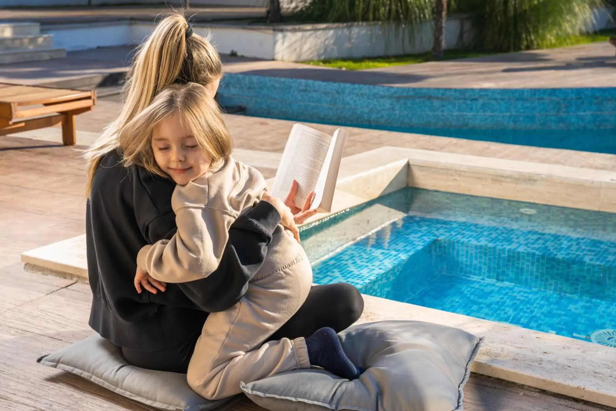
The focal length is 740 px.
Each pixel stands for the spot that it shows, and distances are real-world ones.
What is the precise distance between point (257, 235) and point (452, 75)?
7.54 m

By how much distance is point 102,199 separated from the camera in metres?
1.82

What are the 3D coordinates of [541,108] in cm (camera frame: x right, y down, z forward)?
(249, -103, 789)

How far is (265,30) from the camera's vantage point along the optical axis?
10681 mm

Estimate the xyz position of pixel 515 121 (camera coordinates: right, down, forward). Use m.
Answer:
(2.24, -0.90, 7.95)

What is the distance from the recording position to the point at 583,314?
3415 mm

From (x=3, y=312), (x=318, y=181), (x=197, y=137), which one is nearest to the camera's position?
(x=197, y=137)

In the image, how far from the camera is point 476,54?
1172 cm

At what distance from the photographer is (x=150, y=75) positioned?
6.29 feet

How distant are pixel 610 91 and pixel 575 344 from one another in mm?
6199

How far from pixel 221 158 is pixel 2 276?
5.24ft

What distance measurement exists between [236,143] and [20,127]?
5.20 feet

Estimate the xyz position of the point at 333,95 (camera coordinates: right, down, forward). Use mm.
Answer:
(286, -1228, 8304)

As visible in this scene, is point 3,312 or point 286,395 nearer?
point 286,395

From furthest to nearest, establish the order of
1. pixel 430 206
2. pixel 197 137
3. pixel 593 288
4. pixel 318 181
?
1. pixel 430 206
2. pixel 593 288
3. pixel 318 181
4. pixel 197 137

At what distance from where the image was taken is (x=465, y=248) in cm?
419

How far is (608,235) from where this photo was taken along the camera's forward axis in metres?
4.19

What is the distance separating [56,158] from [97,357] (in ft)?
10.8

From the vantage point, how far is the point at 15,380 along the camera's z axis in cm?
214

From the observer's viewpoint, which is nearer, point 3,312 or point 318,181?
point 318,181

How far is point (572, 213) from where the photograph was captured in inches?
174

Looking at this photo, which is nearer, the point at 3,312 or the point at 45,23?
the point at 3,312

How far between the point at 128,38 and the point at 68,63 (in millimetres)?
2945
